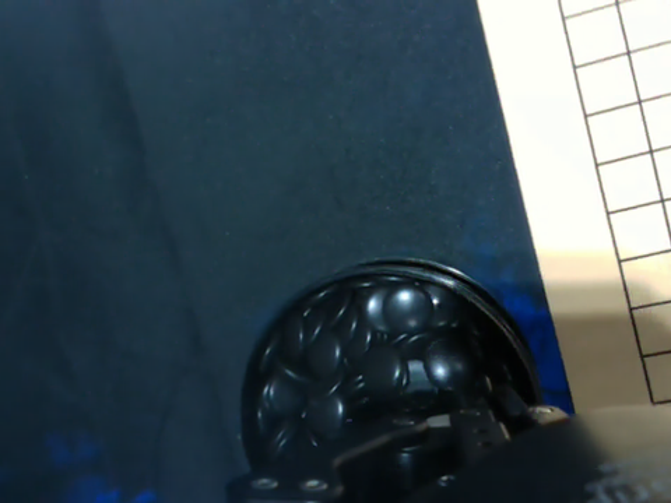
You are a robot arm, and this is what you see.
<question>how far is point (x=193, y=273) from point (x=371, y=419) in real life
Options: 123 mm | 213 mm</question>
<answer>123 mm</answer>
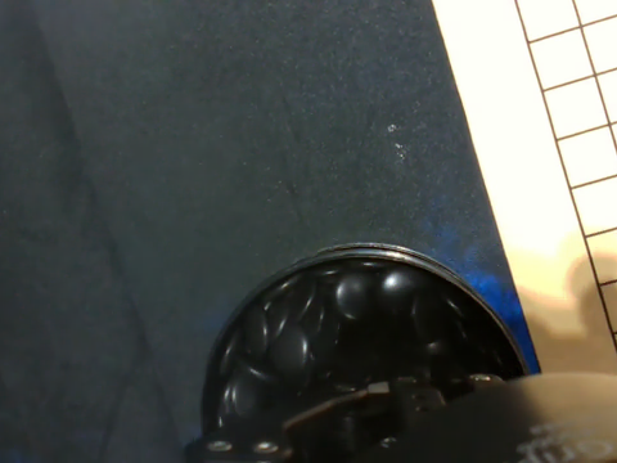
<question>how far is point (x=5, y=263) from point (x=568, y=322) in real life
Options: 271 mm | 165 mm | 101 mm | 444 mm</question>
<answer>271 mm</answer>
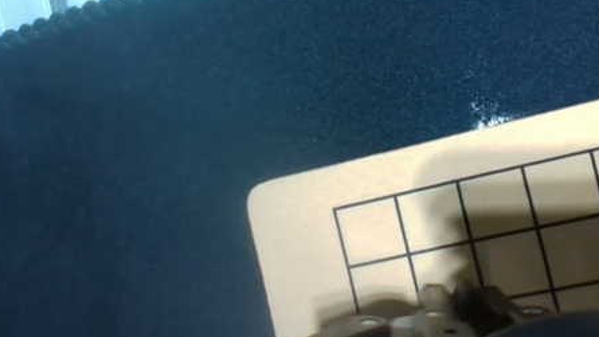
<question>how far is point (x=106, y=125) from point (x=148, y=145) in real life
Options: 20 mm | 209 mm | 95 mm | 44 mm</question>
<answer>20 mm</answer>
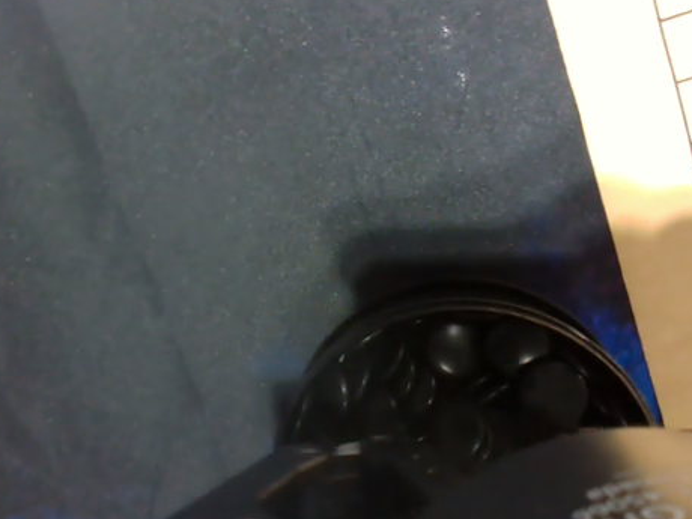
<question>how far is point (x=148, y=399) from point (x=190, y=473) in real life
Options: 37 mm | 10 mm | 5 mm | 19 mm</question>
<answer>37 mm</answer>
